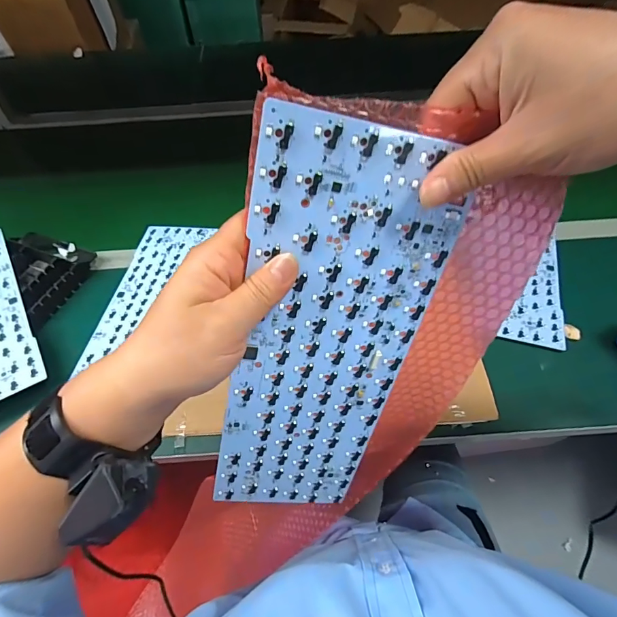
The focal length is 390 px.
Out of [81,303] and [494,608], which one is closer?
[494,608]

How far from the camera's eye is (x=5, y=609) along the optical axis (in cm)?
21.8

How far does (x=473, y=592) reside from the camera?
0.227 m

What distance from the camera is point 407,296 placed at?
9.95 inches

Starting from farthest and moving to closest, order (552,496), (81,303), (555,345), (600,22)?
(552,496), (81,303), (555,345), (600,22)

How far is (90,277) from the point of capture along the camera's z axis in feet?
2.023

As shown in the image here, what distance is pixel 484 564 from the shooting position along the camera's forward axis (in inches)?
9.81

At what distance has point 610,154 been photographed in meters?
0.178

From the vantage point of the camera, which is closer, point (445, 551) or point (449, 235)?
point (449, 235)

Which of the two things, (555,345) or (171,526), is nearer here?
(555,345)

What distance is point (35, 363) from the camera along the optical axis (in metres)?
0.477

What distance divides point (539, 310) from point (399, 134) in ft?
1.444

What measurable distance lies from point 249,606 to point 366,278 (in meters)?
0.225

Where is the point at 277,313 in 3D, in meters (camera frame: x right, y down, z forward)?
(-0.020, 0.004, 0.248)

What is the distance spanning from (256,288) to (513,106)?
0.152m

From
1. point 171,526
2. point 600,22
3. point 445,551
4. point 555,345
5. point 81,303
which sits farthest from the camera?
point 171,526

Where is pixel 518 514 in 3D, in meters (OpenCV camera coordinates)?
(0.597, 0.588, 1.076)

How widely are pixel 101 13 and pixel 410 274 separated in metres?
1.740

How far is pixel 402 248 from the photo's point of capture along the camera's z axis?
236 millimetres

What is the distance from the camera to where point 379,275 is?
0.243 meters

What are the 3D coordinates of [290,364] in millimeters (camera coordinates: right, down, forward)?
(-12, 40, 270)

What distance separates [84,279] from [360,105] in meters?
0.558

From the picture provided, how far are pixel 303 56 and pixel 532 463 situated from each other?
2.269 m
